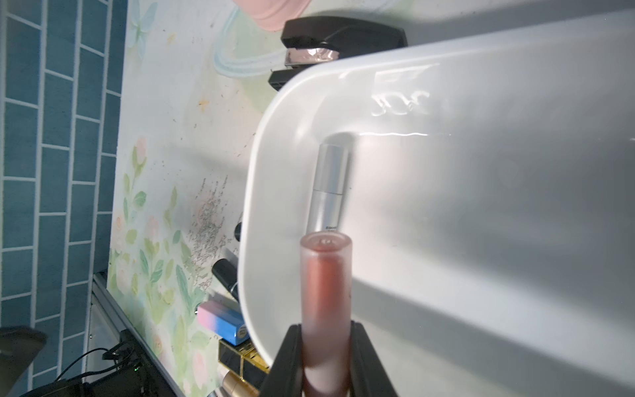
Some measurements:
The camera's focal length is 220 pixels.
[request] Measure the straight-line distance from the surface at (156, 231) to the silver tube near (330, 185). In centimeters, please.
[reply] about 33.9 centimeters
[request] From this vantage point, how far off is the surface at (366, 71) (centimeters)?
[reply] about 10.7 centimeters
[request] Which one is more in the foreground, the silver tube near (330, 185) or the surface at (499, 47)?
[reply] the surface at (499, 47)
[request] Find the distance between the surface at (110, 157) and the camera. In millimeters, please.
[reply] about 500 millimeters
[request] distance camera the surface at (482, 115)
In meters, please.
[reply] about 0.134 meters
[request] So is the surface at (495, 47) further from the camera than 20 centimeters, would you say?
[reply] no
